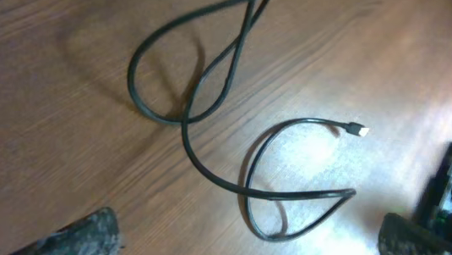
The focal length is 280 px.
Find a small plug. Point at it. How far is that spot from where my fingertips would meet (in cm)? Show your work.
Where the fingertips would meet: pixel (251, 225), depth ≈ 9.5 cm
Small plug: pixel (356, 129), depth ≈ 36.6 cm
Forward = object depth - fingertip depth = 36.6 - 9.5 = 27.1 cm
Right of the fingertips ≈ 13.7 cm
Down from the fingertips ≈ -3.3 cm
Straight-line distance = √(forward² + right² + down²) = √(27.1² + 13.7² + (-3.3)²) = 30.5 cm
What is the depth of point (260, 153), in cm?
29.8
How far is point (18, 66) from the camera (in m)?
0.196
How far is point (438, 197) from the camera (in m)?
0.463
